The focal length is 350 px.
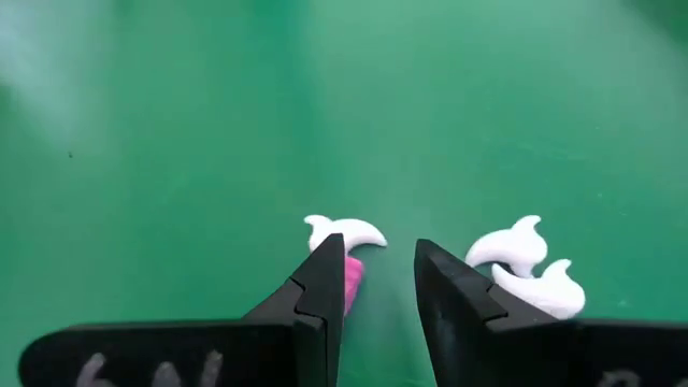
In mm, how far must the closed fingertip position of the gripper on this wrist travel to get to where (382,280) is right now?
36

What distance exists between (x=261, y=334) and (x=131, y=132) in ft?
0.655

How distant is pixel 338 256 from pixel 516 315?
4.4cm

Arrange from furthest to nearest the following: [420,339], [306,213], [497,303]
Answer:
1. [306,213]
2. [420,339]
3. [497,303]

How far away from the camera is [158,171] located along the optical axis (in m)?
0.178

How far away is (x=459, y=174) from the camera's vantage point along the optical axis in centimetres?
16.6

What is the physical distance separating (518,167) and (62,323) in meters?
0.210

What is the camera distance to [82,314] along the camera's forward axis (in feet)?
0.466

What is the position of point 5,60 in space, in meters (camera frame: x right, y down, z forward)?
(-0.233, -0.091, 0.235)

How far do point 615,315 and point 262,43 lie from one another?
0.234 m

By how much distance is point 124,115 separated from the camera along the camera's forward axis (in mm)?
201

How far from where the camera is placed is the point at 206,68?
218 millimetres

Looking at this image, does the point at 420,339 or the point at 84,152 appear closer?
the point at 420,339

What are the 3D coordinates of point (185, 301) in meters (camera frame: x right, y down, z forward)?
(-0.067, 0.044, 0.142)

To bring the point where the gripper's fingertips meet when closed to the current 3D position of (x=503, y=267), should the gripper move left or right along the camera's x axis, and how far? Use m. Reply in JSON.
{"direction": "right", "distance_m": 0.052}

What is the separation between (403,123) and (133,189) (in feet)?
0.464

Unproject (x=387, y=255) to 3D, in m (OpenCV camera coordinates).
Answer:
(0.016, 0.025, 0.147)

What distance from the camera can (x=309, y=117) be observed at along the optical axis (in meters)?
0.191

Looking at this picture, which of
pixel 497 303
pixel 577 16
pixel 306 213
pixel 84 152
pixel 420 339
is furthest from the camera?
pixel 577 16

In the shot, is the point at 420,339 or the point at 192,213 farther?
the point at 192,213

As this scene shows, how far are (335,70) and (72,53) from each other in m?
0.184

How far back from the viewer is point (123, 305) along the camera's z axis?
143mm

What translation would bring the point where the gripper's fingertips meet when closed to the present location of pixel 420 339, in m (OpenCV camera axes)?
(0.016, 0.035, 0.020)

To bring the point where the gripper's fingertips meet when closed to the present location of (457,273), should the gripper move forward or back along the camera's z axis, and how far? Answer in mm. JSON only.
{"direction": "back", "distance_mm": 30}

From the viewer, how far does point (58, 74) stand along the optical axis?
0.225 meters

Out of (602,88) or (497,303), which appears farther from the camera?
(602,88)

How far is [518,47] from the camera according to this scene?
0.692ft
